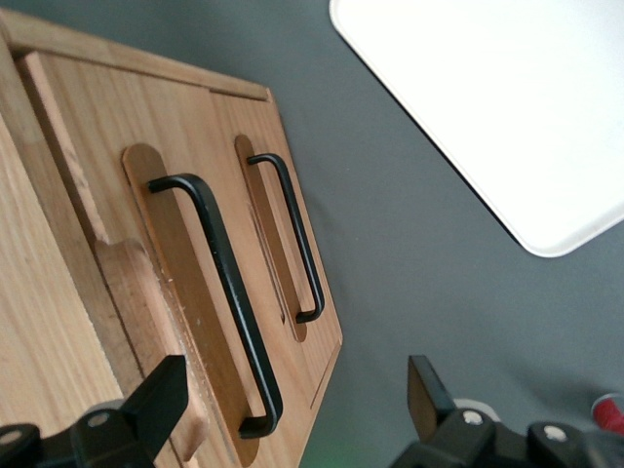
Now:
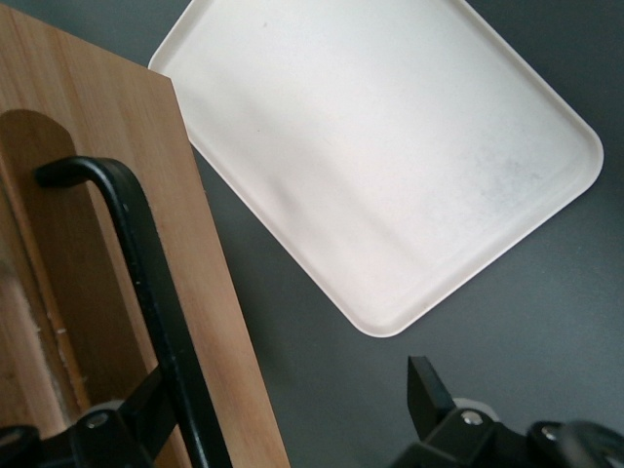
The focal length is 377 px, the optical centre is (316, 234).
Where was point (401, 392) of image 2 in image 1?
[556, 306]
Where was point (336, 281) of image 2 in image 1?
[509, 205]
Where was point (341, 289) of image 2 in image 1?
[513, 213]
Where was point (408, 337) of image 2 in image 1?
[572, 257]
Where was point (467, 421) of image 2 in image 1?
on the gripper
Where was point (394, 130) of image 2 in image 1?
[592, 60]
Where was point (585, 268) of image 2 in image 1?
out of view
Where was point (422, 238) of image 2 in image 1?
[603, 165]
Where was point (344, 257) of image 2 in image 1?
[520, 184]
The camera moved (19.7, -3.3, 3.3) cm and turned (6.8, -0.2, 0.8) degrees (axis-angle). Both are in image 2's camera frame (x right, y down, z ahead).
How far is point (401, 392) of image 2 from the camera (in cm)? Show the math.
In image 1: (556, 306)
Lens distortion: small
Corrected for the turn = (556, 306) rotated by (-6.8, 0.2, -0.8) degrees = (566, 350)
Shift in x = 566 - 401 = 165 px
Pixels from centre = 566 - 316 = 250 px
Depth = (focal length × move right - pixels from centre × move ahead) / shift = (377 × 19.7 - 250 × 3.3) / 165 = (7426.9 - 825) / 165 = 6601.9 / 165 = 40.0 cm
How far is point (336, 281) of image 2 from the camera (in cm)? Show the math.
In image 1: (509, 205)
Lens distortion: small
Corrected for the turn = (509, 205) rotated by (-6.8, 0.2, -0.8) degrees = (510, 247)
Shift in x = 510 - 336 = 174 px
Pixels from centre = 510 - 316 = 194 px
Depth = (focal length × move right - pixels from centre × move ahead) / shift = (377 × 19.7 - 194 × 3.3) / 174 = (7426.9 - 640.2) / 174 = 6786.7 / 174 = 39.0 cm
